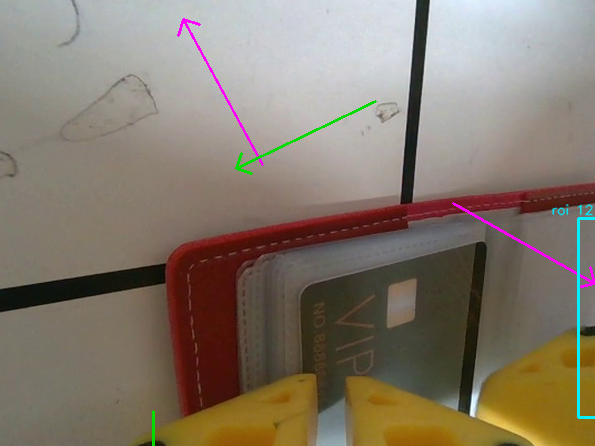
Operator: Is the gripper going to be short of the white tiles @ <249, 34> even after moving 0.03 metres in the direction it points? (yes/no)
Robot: no
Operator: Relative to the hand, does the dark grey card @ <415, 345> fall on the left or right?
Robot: right
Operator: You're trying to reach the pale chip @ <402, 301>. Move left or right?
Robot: right
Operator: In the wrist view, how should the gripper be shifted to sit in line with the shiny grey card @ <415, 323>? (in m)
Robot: 0.020 metres to the right; 0.007 metres up
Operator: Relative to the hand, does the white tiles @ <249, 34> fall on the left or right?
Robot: left
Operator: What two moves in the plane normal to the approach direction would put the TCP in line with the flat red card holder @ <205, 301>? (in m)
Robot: 0.023 metres to the left; 0.026 metres up
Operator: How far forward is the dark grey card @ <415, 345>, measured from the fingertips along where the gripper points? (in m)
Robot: 0.016 metres
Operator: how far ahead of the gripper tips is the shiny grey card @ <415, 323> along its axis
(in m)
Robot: 0.017 metres
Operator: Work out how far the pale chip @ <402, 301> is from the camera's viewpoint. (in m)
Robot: 0.101 metres
